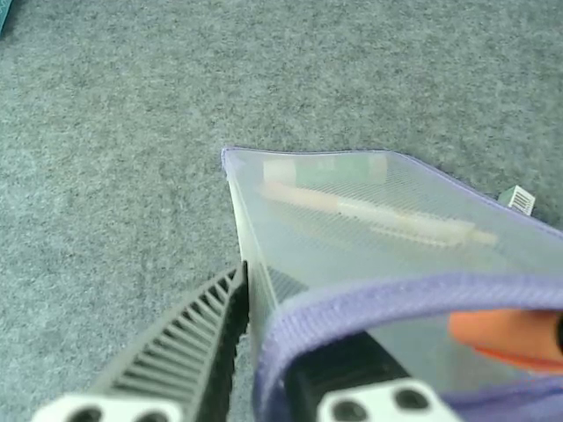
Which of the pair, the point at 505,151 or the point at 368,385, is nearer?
the point at 368,385

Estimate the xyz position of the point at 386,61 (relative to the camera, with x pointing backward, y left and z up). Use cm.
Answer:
(-31.7, -8.5, 12.0)

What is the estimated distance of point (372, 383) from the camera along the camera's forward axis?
81mm

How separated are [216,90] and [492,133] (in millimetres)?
210

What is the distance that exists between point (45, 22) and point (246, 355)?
1.056 ft

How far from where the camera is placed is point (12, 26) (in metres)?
0.339

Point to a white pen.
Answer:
(379, 211)

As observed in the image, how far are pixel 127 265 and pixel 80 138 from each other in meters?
0.108

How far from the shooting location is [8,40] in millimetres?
335

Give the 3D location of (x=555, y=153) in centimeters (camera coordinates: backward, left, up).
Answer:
(-28.8, -20.0, 4.2)

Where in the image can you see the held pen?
(507, 338)

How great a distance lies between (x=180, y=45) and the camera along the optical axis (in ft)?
1.073

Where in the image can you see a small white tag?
(516, 201)

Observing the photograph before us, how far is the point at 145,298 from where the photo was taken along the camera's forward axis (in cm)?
26.6

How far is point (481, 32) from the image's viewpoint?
1.056 ft

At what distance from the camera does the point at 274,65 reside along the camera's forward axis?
0.319m

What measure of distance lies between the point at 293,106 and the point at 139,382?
0.844ft

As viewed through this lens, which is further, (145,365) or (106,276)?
(106,276)

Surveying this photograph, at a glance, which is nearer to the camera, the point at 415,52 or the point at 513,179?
the point at 513,179

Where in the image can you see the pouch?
(369,246)

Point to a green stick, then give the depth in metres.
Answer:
[325,170], 0.266 metres

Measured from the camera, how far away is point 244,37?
32.8cm
